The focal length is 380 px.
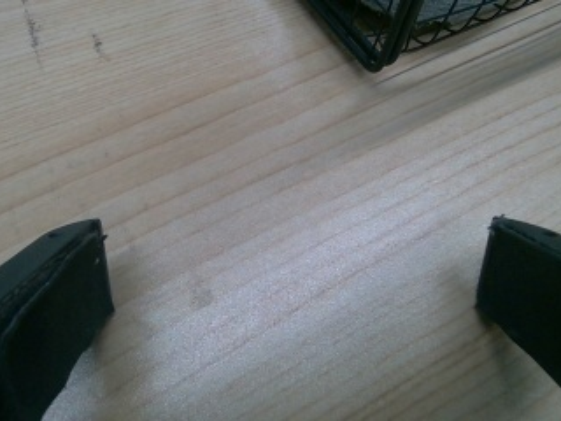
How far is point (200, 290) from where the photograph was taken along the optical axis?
0.325 feet

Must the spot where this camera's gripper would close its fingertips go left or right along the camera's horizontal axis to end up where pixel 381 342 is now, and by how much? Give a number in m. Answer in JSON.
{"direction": "right", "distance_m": 0.024}

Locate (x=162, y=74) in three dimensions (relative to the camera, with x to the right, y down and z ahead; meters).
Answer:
(-0.042, -0.048, 0.131)

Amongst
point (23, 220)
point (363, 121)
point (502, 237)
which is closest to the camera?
point (502, 237)

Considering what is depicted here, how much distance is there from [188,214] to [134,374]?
0.143 feet

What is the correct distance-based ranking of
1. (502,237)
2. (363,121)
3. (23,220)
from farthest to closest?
(363,121) → (23,220) → (502,237)

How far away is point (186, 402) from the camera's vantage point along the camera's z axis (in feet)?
0.286

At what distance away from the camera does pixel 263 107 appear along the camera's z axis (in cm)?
12.7

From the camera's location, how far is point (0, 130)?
117 mm

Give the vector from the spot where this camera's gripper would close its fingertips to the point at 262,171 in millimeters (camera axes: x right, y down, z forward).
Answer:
(-7, -20, 2)

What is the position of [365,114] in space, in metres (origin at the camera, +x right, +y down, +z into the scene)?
(0.028, -0.031, 0.127)

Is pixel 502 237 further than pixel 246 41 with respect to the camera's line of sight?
No

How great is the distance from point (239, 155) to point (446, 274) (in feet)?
0.222

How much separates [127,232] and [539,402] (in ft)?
0.364

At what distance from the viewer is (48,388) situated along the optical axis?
0.062 m

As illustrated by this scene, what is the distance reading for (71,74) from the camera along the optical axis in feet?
0.422

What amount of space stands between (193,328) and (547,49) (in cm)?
15.6

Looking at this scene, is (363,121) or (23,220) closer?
(23,220)

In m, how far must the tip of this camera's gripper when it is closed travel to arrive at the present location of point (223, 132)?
0.039

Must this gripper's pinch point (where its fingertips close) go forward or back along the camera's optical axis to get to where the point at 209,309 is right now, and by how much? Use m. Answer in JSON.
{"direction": "back", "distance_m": 0.017}

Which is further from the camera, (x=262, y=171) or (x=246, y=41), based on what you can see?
(x=246, y=41)

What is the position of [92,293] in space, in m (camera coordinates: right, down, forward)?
(-0.038, 0.017, 0.074)

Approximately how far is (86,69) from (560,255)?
0.145 m

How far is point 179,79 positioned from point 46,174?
0.054m

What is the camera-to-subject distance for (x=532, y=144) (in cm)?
12.5

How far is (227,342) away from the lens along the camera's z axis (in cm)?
9.4

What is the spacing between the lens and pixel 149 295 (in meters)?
0.098
